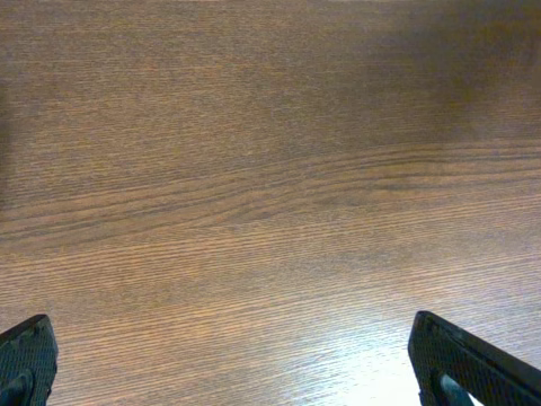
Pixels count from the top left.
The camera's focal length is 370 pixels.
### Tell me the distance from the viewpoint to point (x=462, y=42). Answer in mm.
343 mm

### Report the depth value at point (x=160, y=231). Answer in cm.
24.5 cm

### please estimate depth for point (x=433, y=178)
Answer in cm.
31.5 cm

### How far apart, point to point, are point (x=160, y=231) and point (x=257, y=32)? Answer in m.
0.171 m

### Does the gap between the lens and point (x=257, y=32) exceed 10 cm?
Yes

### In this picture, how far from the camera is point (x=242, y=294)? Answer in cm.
25.6 cm

